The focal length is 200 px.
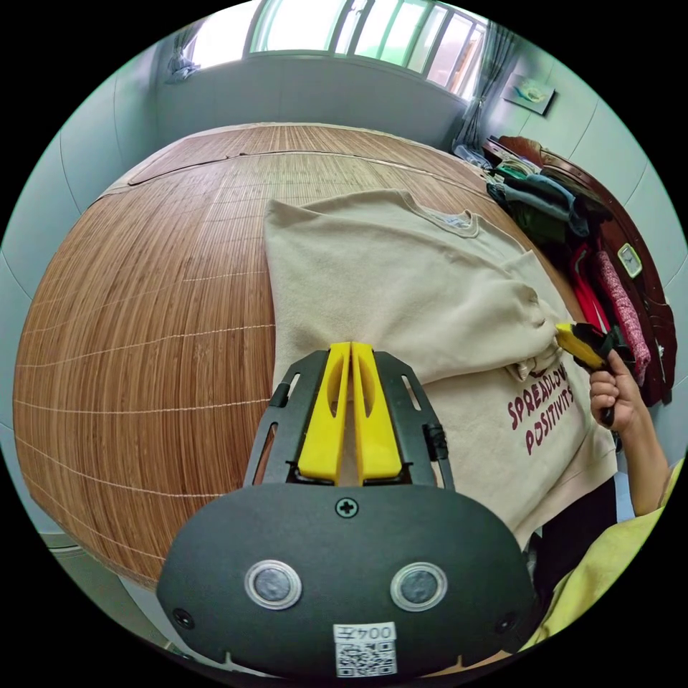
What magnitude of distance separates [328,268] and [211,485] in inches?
9.08

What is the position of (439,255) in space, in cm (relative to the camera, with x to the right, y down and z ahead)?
(13.6, -13.9, 25.9)

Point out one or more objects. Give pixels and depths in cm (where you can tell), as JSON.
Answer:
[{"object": "woven bamboo mat", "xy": [143, 286]}, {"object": "beige sweatshirt", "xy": [401, 286], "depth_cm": 21.7}]

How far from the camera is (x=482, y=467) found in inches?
5.99

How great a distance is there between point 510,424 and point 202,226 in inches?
18.85

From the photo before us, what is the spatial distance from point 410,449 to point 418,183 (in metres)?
0.613

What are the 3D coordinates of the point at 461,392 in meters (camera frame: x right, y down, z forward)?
(0.115, 0.041, 0.180)

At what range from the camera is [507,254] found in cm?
36.1

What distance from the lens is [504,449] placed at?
16.4 centimetres

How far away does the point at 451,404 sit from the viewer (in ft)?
0.565

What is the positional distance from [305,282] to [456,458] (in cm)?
22.1

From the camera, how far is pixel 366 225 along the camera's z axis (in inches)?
9.82

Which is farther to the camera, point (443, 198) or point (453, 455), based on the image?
point (443, 198)

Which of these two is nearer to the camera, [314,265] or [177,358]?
[177,358]

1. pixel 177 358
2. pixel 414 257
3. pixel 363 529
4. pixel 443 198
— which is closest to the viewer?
pixel 363 529

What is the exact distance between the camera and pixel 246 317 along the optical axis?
0.581ft

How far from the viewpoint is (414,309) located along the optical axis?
0.204 metres

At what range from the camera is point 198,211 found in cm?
22.9
